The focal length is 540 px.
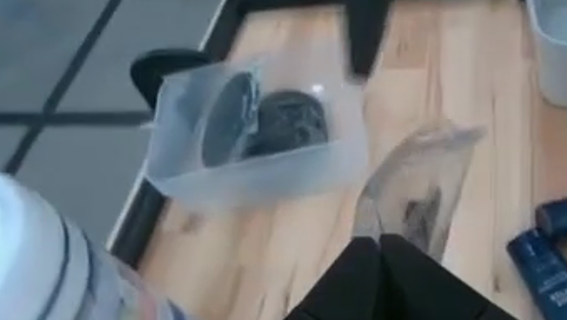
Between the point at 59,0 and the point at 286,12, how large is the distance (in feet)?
8.61

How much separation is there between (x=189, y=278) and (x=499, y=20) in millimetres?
379

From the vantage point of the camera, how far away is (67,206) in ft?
6.29

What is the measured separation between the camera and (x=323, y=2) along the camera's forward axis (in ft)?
2.05

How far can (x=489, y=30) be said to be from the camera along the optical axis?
0.52m

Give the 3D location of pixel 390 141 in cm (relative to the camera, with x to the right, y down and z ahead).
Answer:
(9.6, -1.6, 47.7)

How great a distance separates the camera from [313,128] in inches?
18.17

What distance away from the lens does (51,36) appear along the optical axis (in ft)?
8.90

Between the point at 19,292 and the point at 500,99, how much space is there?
0.39 m

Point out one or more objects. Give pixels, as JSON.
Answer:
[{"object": "clear packet", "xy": [415, 193]}]

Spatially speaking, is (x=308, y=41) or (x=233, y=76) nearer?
(x=233, y=76)

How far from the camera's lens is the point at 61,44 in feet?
8.60

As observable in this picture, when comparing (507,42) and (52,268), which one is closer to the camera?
(52,268)

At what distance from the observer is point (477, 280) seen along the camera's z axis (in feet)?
1.24

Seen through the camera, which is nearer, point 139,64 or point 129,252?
point 129,252

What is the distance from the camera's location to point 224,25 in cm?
64.2

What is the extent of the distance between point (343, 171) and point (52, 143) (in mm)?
1961

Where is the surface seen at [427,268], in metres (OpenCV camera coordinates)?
(0.024, 0.018, 0.087)
